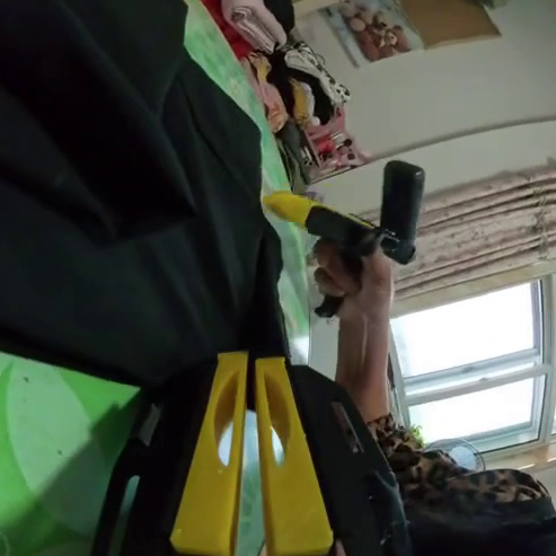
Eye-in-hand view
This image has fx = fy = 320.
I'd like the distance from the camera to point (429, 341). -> about 8.2 feet
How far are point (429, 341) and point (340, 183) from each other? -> about 4.9 feet
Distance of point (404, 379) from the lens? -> about 8.8 feet
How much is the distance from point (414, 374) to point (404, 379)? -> about 0.3 feet
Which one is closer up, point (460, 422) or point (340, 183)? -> point (340, 183)
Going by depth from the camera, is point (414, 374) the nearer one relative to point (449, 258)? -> no
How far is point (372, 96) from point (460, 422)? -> about 9.1 feet
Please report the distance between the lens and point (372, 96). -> about 6.4 feet
